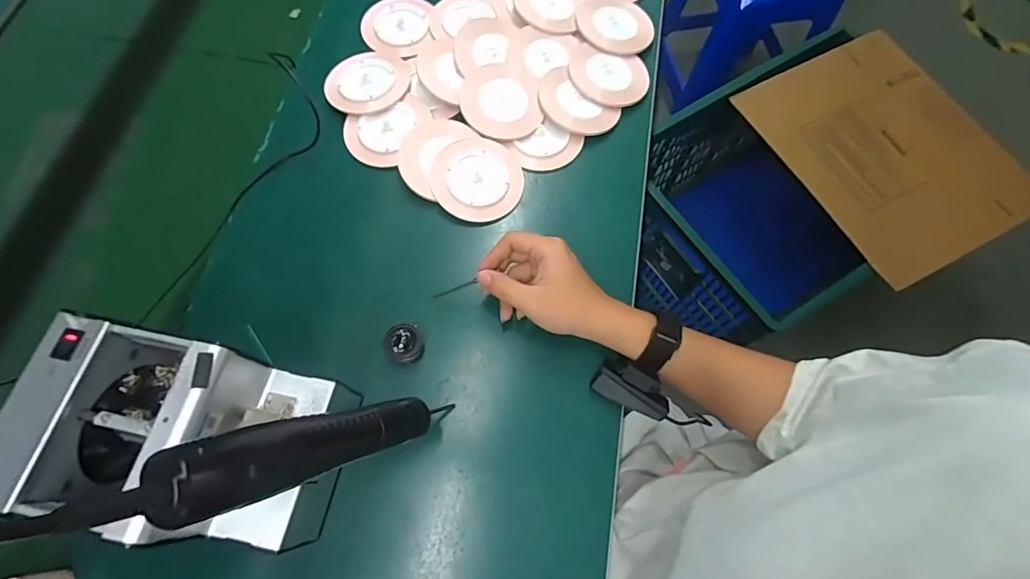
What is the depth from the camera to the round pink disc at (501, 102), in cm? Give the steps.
Edges: (459, 102), (539, 102)
Real size across the view ~ 9.4 cm
Apparent size = 539 - 459 = 80 px
Focal length ~ 480 px
Distance = focal length * real size / apparent size = 480 * 9.4 / 80 = 56.4 cm
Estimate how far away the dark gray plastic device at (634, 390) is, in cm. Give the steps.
Edges: (595, 374), (669, 412)
Real size across the view ~ 7.7 cm
Apparent size = sqrt((669 - 595)**2 + (412 - 374)**2) = 83 px
Distance = focal length * real size / apparent size = 480 * 7.7 / 83 = 44.5 cm
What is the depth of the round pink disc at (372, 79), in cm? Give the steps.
Edges: (324, 83), (409, 83)
Real size across the view ~ 10.3 cm
Apparent size = 409 - 324 = 85 px
Distance = focal length * real size / apparent size = 480 * 10.3 / 85 = 58.2 cm
